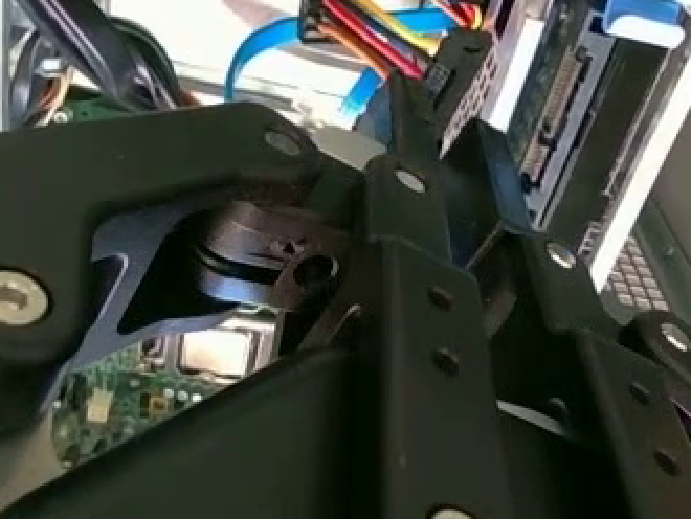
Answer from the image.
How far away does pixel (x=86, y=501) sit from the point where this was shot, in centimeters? 6.7 cm
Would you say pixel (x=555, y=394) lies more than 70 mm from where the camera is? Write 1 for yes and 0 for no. 1
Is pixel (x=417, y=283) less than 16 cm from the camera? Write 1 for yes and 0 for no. 1
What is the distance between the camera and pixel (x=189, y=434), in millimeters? 77 mm
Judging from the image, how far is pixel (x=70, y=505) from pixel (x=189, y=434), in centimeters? 1.3 cm
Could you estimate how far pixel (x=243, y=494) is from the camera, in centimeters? 7.4 cm
